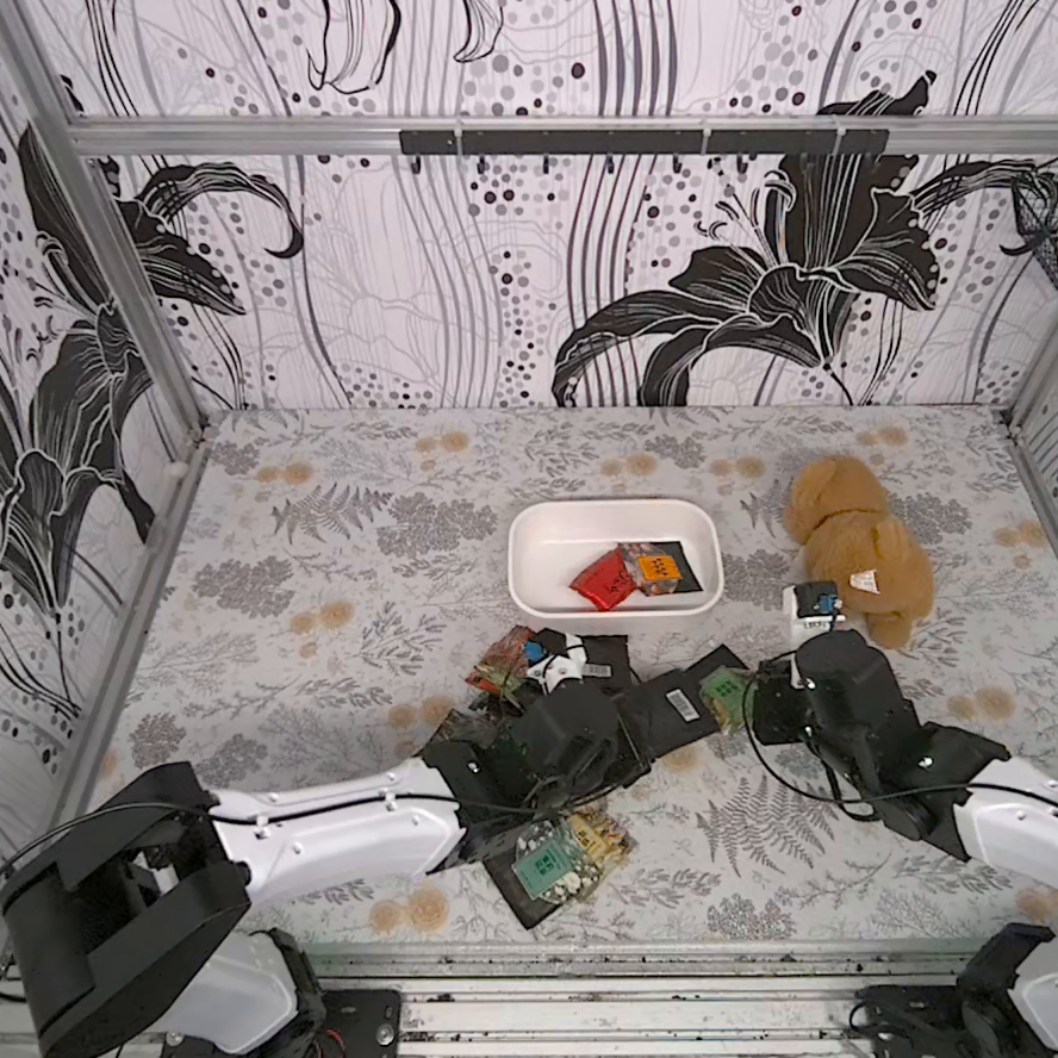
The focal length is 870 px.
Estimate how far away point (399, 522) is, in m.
1.127
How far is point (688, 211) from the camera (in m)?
1.039
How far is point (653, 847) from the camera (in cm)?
85.9
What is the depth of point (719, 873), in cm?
84.3
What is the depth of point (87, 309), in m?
1.011
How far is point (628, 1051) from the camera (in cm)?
75.0
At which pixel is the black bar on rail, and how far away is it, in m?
(814, 143), 0.925 m
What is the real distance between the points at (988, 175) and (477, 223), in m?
0.596
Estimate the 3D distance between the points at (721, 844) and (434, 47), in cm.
85.2
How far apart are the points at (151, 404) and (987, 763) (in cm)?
107.1
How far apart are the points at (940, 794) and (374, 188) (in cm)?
84.4
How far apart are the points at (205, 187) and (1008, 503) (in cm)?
106.7
